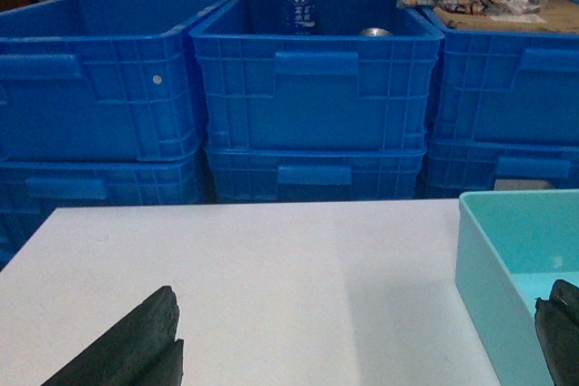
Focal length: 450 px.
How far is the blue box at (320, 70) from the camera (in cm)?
57.3
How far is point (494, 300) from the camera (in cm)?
36.0
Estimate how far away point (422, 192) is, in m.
0.727
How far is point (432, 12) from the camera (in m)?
0.714
